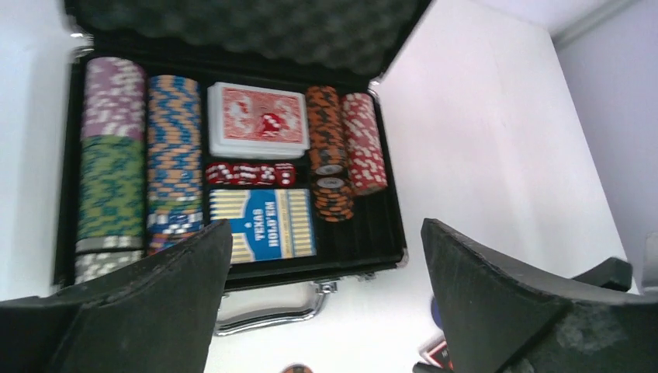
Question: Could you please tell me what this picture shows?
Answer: The picture shows an open poker set case on a white surface, seen from above between two dark gripper fingers.

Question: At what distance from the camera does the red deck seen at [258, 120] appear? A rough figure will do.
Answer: ~322 mm.

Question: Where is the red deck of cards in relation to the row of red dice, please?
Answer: The red deck is just above the row of red dice in the case.

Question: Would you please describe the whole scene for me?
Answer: An open black case with a foam-lined lid sits on a white surface, holding rows of colorful poker chips, a red deck of cards, red dice and a blue and cream item labeled Texas Hold'em. The case has a metal handle at its front, and a few small items lie on the surface nearby. Two dark gripper fingers reach in from the bottom of the view.

